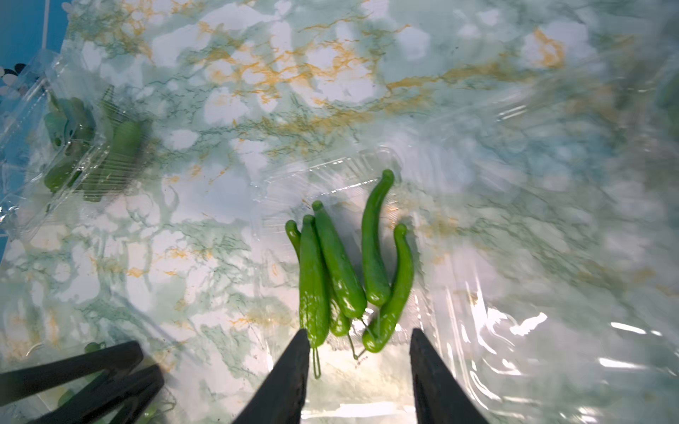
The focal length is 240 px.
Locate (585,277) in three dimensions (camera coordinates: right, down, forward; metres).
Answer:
(0.176, 0.049, 0.178)

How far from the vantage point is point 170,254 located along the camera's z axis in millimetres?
274

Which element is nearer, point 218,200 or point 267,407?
point 267,407

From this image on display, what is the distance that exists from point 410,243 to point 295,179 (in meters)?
0.127

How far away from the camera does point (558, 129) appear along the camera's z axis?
18.9 centimetres

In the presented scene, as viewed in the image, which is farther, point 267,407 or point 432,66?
point 432,66

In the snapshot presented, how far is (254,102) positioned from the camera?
0.853ft

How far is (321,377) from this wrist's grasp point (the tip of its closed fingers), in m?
0.161

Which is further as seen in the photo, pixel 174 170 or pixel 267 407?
pixel 174 170

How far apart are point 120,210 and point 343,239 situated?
29.5 centimetres

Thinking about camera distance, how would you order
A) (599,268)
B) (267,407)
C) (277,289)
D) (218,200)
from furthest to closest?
(218,200) → (277,289) → (599,268) → (267,407)

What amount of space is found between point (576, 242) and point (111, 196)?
0.497 m

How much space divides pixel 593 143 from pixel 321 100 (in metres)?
0.232

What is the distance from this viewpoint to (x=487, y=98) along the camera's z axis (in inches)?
8.02

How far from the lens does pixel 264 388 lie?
0.227ft

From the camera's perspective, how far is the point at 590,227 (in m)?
0.180

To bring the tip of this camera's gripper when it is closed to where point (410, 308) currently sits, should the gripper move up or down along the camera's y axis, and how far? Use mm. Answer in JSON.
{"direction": "down", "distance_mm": 31}

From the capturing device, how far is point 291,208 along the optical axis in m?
0.240

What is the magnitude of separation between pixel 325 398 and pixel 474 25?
342 mm

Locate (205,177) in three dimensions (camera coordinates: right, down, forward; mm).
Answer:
(-165, -32, 269)

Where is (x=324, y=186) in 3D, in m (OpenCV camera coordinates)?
(-0.026, -0.020, 0.233)

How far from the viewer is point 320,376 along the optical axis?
0.727 feet

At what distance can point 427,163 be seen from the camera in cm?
21.2

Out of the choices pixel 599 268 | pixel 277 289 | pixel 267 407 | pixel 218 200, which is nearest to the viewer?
pixel 267 407

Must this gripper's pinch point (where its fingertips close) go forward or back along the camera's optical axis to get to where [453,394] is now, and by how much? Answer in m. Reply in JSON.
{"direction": "back", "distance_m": 0.033}

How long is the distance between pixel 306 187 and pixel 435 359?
188mm

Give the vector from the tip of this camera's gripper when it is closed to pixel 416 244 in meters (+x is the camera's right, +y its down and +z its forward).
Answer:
(0.057, -0.020, 0.114)
